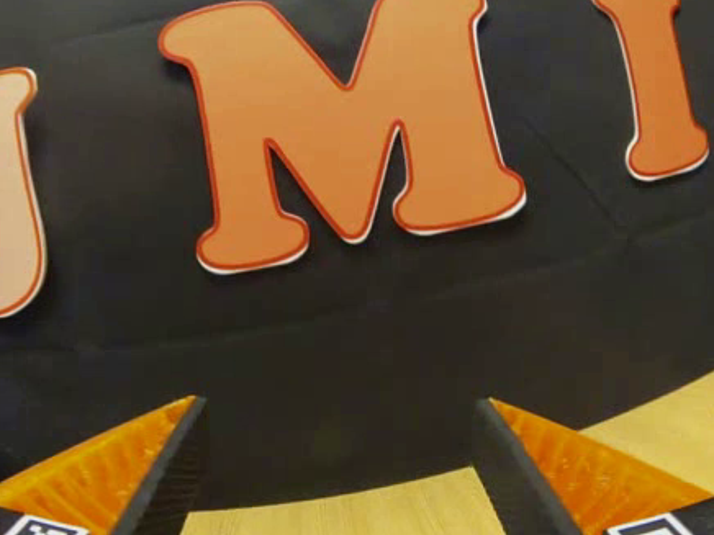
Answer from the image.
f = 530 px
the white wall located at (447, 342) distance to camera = no white wall in this image
